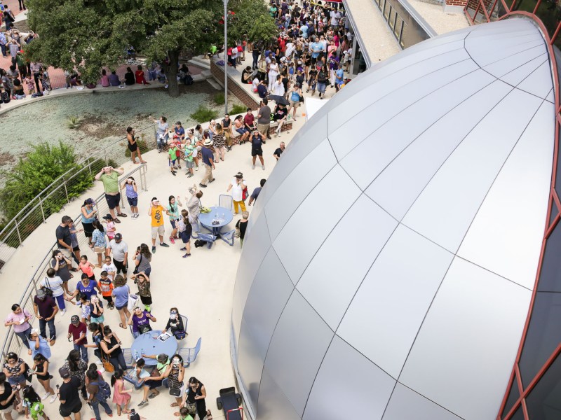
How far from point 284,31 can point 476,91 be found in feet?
94.1

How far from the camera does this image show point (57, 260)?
551 inches

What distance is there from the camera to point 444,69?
9.87 m

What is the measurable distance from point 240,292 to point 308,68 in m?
19.6

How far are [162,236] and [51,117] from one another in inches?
553

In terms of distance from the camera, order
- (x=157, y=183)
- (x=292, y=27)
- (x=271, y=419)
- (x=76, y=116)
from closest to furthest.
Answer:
(x=271, y=419), (x=157, y=183), (x=76, y=116), (x=292, y=27)

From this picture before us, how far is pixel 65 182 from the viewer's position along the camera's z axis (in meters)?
18.0

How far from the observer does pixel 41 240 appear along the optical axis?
1680 cm

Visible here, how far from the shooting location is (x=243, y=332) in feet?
35.2

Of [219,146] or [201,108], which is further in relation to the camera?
[201,108]

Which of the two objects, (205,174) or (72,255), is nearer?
(72,255)

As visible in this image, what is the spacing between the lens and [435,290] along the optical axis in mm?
7691

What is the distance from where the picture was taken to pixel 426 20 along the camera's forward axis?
742 inches

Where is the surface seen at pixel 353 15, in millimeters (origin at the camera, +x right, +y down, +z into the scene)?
(4034, -10815, 29125)

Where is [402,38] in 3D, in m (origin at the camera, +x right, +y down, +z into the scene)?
(5.43, -7.68, 23.39)

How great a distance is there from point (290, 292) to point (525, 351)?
380 centimetres

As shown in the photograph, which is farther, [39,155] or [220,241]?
[39,155]

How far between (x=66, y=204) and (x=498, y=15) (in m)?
14.8

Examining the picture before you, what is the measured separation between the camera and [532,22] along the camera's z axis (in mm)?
10242

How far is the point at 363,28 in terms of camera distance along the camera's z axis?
88.0ft

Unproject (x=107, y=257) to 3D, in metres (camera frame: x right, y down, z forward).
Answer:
(-4.61, 1.28, 13.98)

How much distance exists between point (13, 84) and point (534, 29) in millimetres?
26280

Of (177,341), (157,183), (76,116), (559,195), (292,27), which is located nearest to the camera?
(559,195)
